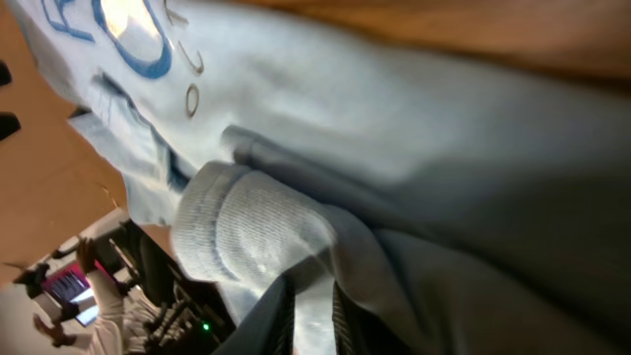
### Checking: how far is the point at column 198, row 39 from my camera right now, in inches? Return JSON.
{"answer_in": 4.7}

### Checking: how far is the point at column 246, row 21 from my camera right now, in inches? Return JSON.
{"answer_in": 3.8}

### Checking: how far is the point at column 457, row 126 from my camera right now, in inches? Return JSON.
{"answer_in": 2.8}

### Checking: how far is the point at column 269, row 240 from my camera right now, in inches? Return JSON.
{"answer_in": 3.7}

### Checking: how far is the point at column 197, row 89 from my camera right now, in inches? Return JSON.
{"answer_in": 5.4}

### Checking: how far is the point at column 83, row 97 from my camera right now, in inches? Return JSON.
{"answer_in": 9.9}

